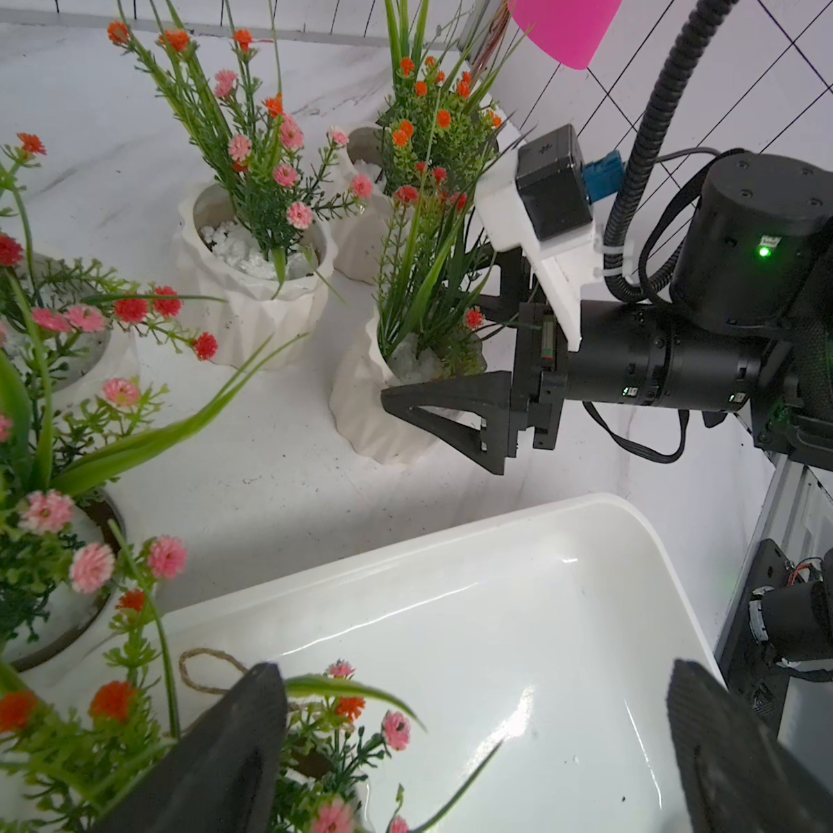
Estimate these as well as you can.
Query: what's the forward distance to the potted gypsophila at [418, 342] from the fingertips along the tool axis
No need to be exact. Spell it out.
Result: Nine inches
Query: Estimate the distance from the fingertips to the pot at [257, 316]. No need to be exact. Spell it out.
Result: Nine inches
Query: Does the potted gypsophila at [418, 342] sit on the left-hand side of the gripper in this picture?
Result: Yes
